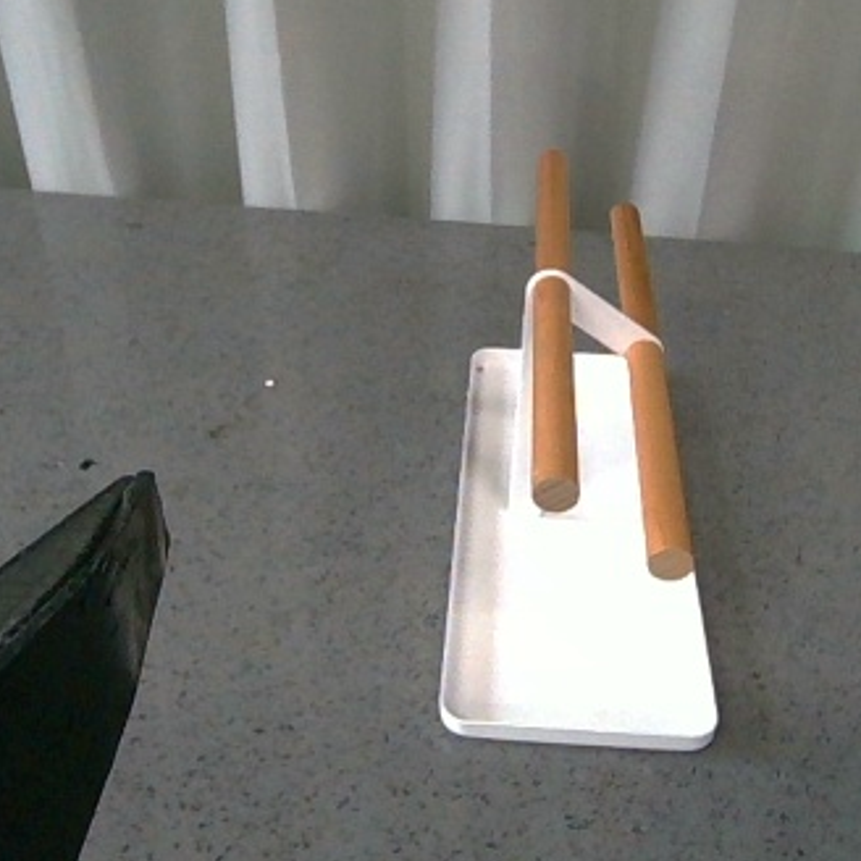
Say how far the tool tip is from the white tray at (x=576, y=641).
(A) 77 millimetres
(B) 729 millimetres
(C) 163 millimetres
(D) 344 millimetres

D

